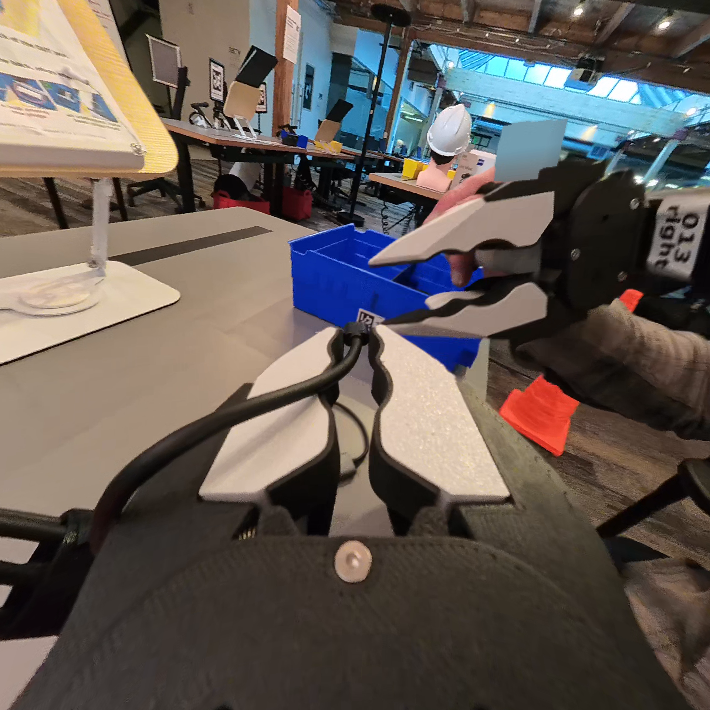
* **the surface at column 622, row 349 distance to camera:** 27.1 centimetres
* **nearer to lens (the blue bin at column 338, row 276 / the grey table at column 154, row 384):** the grey table
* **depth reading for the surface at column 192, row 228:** 66.2 centimetres
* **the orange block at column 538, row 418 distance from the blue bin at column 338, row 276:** 133.9 centimetres
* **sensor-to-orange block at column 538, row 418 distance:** 135.6 centimetres
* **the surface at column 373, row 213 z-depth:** 461.6 centimetres
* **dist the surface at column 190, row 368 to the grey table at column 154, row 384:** 3.8 centimetres
